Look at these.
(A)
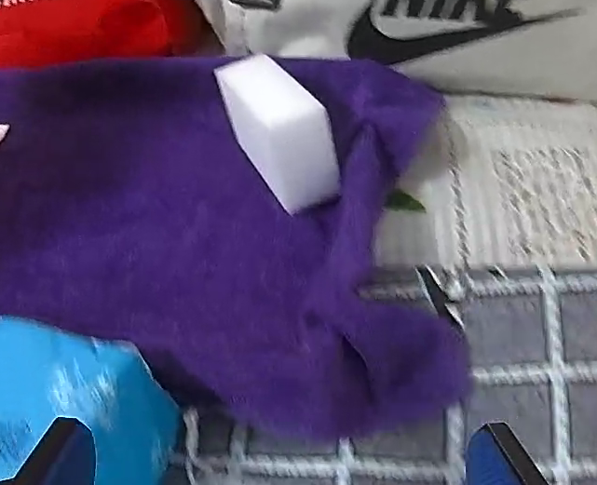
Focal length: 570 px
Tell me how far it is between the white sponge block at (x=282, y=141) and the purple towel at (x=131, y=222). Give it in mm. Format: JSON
{"result_mm": 100}
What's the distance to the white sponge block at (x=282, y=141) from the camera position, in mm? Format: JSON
{"result_mm": 255}
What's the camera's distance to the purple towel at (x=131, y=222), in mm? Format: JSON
{"result_mm": 299}
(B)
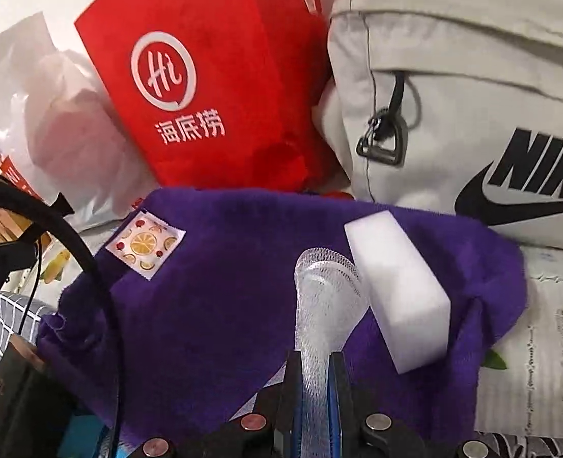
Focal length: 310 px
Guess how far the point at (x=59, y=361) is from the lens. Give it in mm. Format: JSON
{"result_mm": 190}
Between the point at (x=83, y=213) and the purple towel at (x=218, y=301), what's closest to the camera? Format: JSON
{"result": "purple towel at (x=218, y=301)"}
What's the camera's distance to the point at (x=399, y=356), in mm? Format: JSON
{"result_mm": 141}
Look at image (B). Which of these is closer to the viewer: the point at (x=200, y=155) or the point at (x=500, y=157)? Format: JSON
{"result": "point at (x=500, y=157)"}
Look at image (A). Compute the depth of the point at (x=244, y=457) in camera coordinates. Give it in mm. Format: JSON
{"result_mm": 210}
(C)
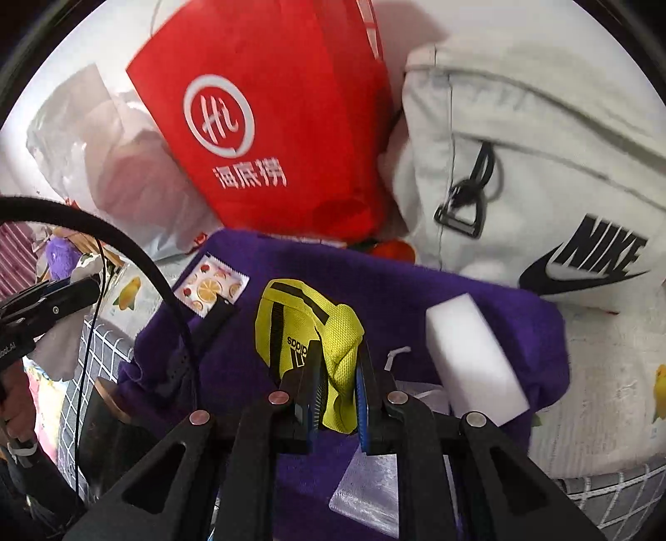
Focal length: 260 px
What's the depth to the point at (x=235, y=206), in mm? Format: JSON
{"result_mm": 270}
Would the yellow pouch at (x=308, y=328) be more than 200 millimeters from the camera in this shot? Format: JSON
{"result": false}
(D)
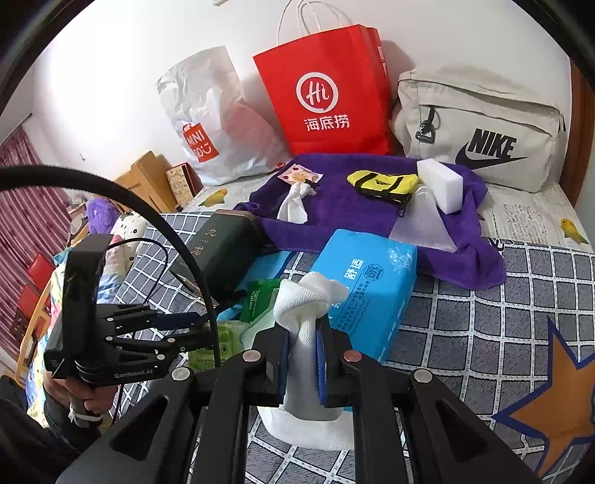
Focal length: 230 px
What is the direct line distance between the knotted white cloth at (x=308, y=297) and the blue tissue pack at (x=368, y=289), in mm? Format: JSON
{"result_mm": 81}
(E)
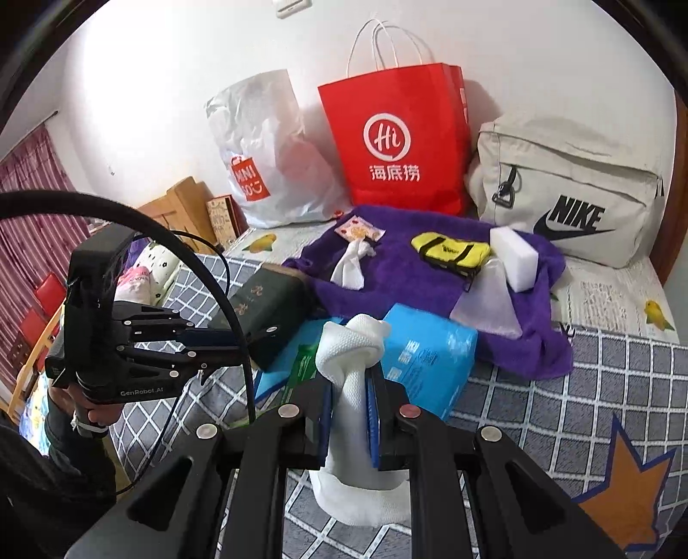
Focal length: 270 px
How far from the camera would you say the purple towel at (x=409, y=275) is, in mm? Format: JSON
{"result_mm": 357}
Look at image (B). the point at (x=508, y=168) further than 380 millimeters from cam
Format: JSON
{"result": false}
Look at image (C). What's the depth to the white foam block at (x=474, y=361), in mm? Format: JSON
{"result_mm": 116}
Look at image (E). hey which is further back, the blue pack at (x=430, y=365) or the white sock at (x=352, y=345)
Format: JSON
{"result": "blue pack"}
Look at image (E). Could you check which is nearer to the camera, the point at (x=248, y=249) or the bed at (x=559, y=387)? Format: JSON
{"result": "bed at (x=559, y=387)"}
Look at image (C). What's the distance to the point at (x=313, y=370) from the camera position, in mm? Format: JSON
{"result_mm": 96}
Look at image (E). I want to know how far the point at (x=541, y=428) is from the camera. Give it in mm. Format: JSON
{"result_mm": 172}
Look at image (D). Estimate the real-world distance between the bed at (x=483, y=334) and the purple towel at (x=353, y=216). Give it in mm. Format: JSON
{"result_mm": 232}
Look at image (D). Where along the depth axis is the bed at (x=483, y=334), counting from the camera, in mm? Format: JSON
{"result_mm": 161}
